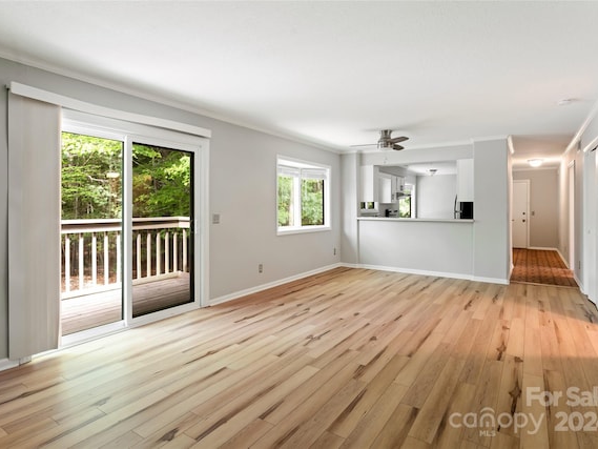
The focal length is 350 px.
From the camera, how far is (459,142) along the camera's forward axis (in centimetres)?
621

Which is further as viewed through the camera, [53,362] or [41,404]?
[53,362]

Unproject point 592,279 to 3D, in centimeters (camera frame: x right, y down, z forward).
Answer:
(388, 72, 467)

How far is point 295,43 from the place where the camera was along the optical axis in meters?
2.51

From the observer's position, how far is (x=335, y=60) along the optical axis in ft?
9.18

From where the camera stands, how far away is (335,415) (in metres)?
2.09

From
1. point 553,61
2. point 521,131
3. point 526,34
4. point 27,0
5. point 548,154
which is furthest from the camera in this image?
point 548,154

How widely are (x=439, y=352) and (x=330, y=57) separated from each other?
259 centimetres

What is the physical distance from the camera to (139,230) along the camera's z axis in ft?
13.1

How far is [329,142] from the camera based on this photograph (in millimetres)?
6356

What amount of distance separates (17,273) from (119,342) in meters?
1.02

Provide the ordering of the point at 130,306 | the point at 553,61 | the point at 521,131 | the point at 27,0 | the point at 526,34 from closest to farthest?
1. the point at 27,0
2. the point at 526,34
3. the point at 553,61
4. the point at 130,306
5. the point at 521,131

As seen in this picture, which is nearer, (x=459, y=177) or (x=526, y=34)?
(x=526, y=34)

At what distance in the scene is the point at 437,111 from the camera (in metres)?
4.30

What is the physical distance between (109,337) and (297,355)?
1865mm

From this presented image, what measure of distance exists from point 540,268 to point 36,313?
823cm

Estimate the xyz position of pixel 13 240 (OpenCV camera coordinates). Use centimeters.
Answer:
(-221, 12, 272)

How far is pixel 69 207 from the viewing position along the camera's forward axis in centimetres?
424

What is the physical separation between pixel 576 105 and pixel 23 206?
218 inches

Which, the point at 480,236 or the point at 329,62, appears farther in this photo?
the point at 480,236

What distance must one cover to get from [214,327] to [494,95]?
376 cm

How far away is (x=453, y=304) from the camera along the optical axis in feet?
14.9

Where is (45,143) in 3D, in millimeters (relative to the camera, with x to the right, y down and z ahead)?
(-2073, -662, 2879)
